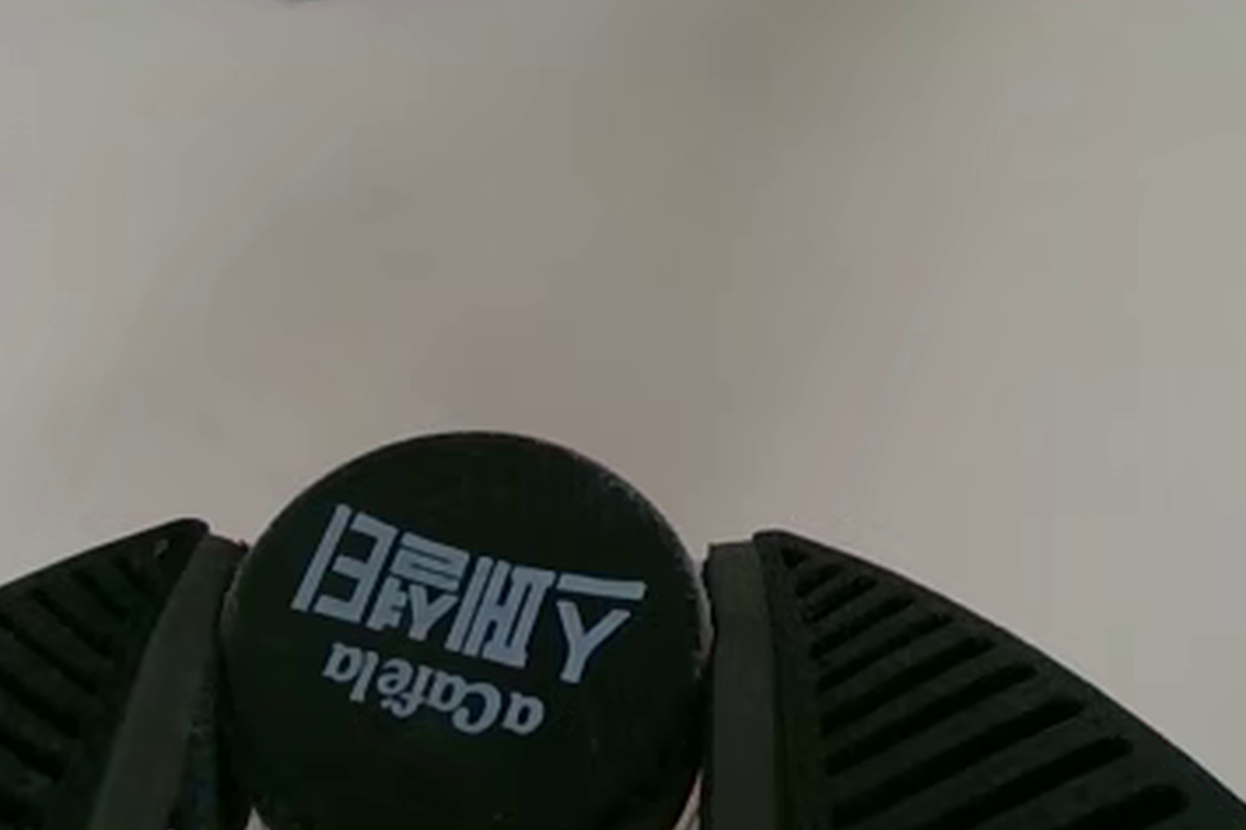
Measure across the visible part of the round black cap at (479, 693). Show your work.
Actual size ≈ 3.7 cm
Endpoints: (229, 693), (701, 693)
Apparent size = 701 - 229 = 472 px
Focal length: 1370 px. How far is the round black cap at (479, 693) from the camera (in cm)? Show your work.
Distance from the camera = focal length × actual size / apparent size = 1370 × 3.7 / 472 = 10.7 cm
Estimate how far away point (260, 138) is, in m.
0.392
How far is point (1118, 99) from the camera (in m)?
0.407
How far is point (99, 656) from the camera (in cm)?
10.4
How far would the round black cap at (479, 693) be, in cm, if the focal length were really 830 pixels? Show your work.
Distance from the camera = focal length × actual size / apparent size = 830 × 3.7 / 472 = 6.5 cm
